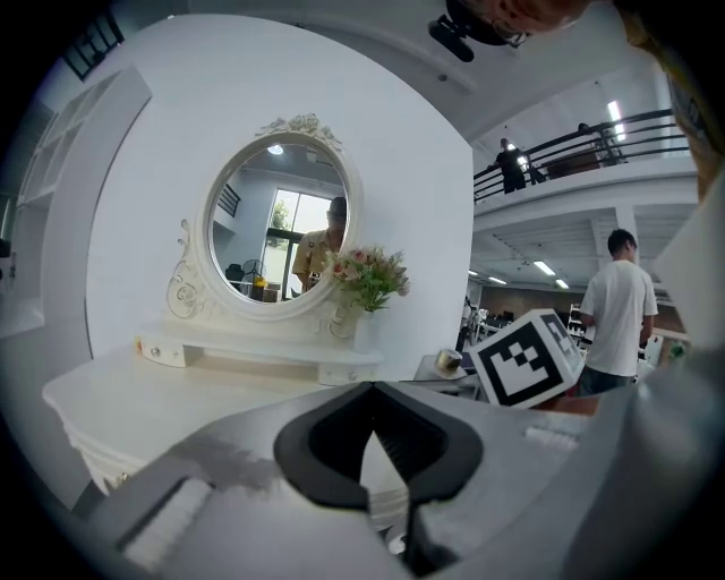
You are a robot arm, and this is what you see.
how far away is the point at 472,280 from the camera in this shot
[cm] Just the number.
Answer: 433.7
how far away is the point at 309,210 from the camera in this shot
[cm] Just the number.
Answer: 50.8
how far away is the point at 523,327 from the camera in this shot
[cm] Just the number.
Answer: 10.4
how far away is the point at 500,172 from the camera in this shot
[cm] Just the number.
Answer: 210.6
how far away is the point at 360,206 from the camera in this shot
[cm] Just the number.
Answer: 53.1
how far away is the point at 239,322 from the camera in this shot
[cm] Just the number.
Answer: 43.9
